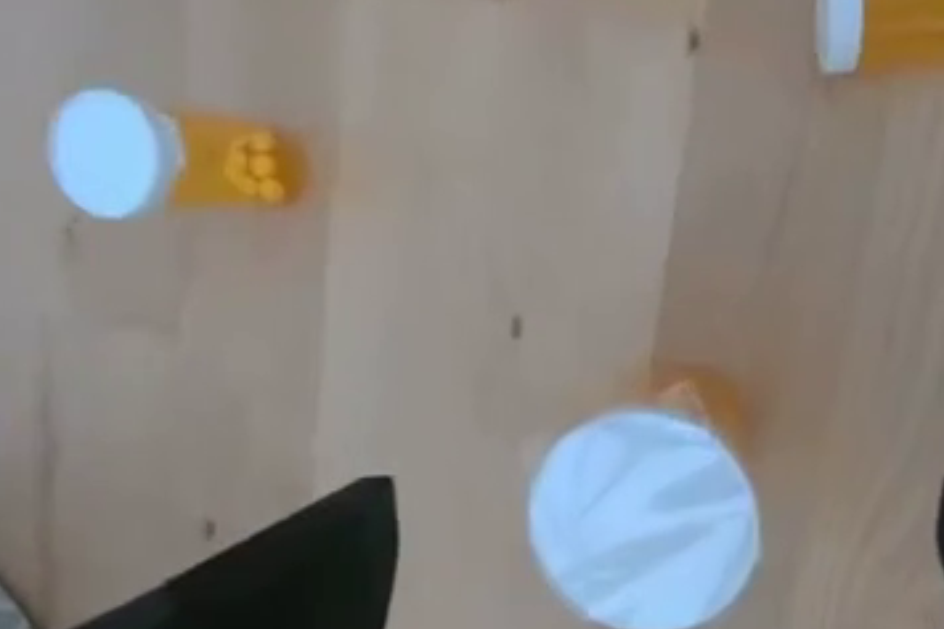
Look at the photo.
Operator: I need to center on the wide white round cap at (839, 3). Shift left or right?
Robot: right
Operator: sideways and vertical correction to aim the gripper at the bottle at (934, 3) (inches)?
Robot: 2.4 in right, then 2.6 in up
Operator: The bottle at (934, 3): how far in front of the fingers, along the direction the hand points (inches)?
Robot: 4.0 in
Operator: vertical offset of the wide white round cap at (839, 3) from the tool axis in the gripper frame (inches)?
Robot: 2.6 in up
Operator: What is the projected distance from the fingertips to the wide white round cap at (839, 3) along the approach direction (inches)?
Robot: 3.8 in
